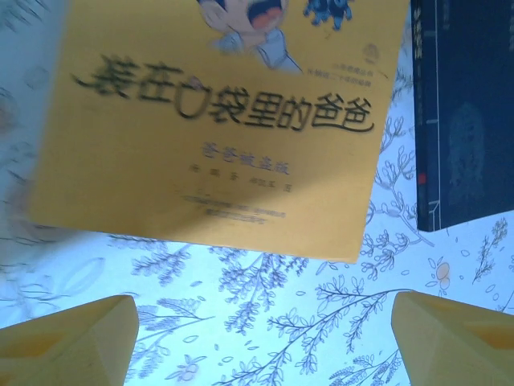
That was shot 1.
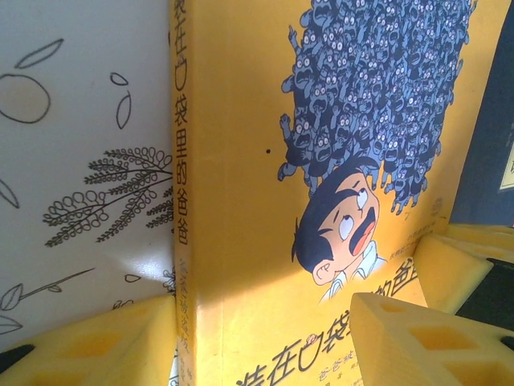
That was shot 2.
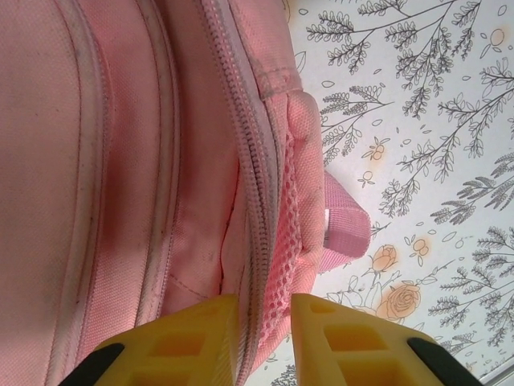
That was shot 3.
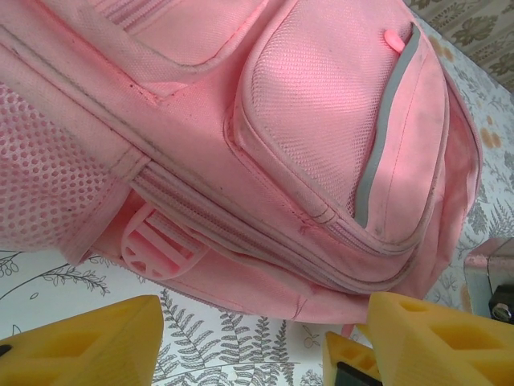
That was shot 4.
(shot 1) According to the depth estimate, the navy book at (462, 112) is 193 millimeters from the camera.
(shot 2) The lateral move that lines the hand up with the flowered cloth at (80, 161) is 42 millimeters left.
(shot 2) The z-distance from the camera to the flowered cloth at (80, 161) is 69 millimeters.
